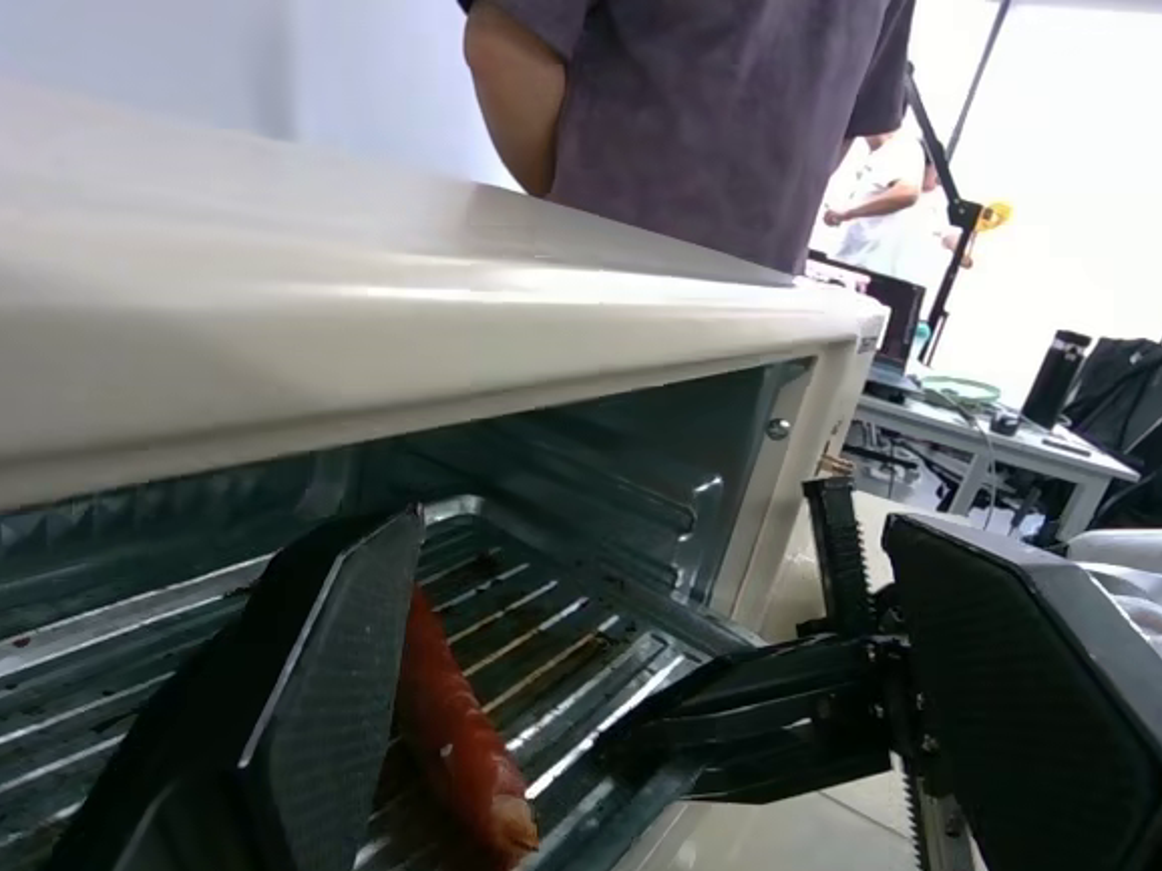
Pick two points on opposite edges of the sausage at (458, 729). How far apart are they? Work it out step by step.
Real size ≈ 2.1 cm
Endpoints: (415, 753), (486, 715)
Size in pixels = √((486 - 415)² + (753 - 715)²) = 81 px
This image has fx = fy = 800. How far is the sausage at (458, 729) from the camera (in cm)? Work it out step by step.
Distance = focal length × real size / size in pixels = 800 × 2.1 / 81 = 20.7 cm
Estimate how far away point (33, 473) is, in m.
0.067
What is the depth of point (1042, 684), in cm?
6.9
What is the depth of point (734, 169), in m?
0.821
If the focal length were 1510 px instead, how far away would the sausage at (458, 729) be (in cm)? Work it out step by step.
Distance = focal length × real size / size in pixels = 1510 × 2.1 / 81 = 39.1 cm
